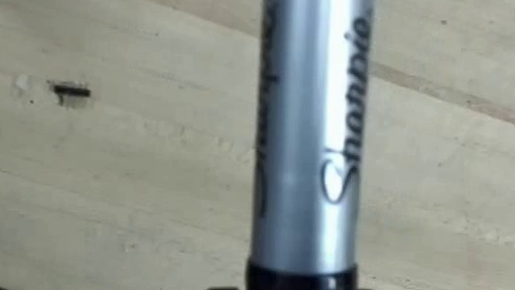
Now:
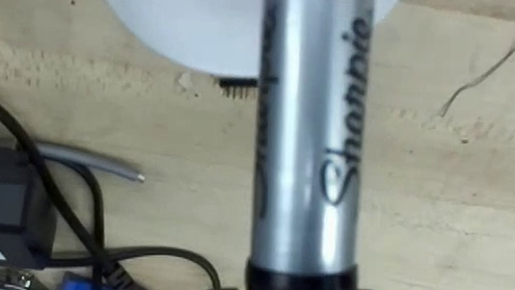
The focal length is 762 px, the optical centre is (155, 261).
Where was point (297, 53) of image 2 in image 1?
moved
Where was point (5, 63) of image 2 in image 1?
out of view
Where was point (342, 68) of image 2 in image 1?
moved
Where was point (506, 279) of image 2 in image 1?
out of view
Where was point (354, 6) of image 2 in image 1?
moved
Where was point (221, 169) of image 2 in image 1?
[51, 192]
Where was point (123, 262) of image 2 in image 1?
out of view
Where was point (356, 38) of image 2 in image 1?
moved
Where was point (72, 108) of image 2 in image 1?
out of view
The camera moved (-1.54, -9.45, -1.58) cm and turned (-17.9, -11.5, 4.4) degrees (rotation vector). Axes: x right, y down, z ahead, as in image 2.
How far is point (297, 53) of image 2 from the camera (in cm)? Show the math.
In image 1: it moved, so can't triangulate
Depth by eye ≈ 13.7 cm
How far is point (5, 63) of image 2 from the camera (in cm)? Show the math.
In image 1: out of view, so can't triangulate
Depth by eye ≈ 30.2 cm
